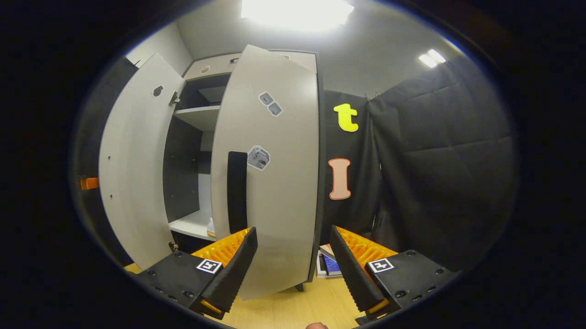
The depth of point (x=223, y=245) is 9.6 cm.
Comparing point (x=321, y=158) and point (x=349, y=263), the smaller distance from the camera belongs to point (x=349, y=263).
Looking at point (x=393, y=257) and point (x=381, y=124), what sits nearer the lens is point (x=393, y=257).
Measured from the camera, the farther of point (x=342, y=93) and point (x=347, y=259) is point (x=342, y=93).
